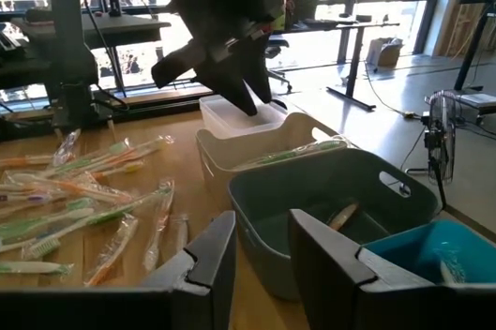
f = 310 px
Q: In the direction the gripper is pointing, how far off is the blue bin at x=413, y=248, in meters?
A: 0.166 meters.
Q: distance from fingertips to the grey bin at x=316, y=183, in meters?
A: 0.317 meters.
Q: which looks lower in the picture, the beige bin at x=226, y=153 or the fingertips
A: The fingertips.
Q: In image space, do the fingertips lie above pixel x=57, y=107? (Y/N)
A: N.
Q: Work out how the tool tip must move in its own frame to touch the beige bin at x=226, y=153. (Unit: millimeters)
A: Left by 30 millimeters; down by 96 millimeters; forward by 381 millimeters.
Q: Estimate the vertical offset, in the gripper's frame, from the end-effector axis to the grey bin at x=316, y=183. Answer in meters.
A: Down by 0.107 meters.
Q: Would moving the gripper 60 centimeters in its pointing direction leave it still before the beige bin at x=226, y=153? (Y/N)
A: N.
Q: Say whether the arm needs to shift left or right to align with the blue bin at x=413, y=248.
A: Right.
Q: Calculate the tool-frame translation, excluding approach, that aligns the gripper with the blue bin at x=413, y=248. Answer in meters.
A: Right by 0.169 meters; down by 0.130 meters.
